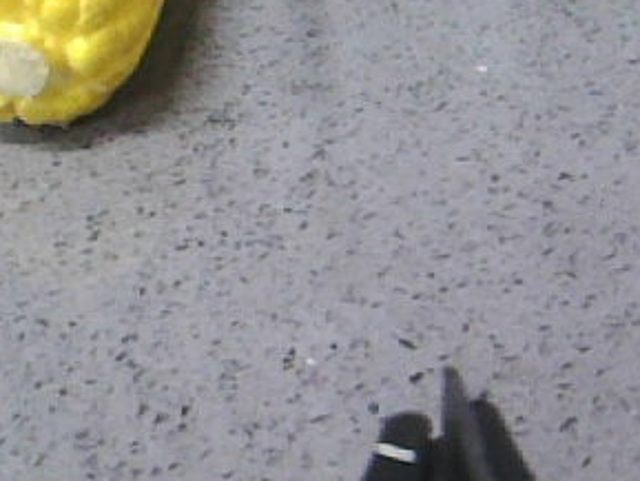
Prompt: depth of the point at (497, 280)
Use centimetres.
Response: approx. 20.9 centimetres

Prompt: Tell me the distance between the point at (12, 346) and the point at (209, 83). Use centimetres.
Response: approx. 9.8 centimetres

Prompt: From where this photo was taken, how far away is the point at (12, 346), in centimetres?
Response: approx. 21.2 centimetres

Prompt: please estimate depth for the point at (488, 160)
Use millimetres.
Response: approx. 242 millimetres

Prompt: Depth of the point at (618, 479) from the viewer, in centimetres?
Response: approx. 16.9 centimetres

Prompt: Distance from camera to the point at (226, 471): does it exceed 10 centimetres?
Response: yep

